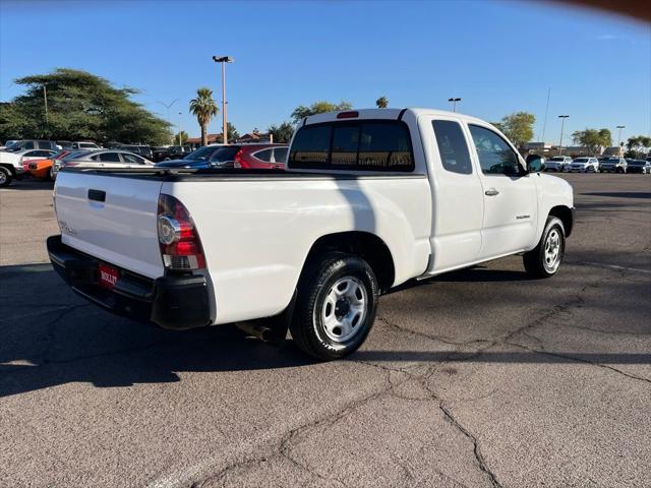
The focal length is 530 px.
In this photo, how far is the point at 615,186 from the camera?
2975 cm

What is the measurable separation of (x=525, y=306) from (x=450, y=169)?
69.8 inches

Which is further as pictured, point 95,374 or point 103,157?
point 103,157

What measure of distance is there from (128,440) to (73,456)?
0.28 m

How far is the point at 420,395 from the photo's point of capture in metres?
3.48

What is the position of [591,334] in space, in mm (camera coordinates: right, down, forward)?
(2346, 803, 4676)

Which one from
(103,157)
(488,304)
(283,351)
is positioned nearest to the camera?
(283,351)

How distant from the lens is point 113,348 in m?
4.26

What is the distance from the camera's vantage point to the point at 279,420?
3160 mm

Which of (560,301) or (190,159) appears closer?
(560,301)

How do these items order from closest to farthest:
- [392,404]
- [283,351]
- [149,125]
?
[392,404] → [283,351] → [149,125]

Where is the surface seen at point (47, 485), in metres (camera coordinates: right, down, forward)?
(-1.33, 1.15, 2.53)

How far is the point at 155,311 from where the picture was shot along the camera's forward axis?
3.12 meters

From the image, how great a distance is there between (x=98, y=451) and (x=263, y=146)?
12991mm

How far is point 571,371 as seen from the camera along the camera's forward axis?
12.7 feet

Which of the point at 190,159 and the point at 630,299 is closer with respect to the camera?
the point at 630,299

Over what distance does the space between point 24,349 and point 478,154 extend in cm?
437

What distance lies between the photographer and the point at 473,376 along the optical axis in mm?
3791

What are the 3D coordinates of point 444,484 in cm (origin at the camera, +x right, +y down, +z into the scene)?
(57, 117, 257)

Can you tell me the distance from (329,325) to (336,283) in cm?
33

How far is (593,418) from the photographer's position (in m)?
3.21

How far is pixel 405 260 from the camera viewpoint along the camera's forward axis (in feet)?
14.3

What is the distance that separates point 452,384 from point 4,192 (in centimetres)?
1899
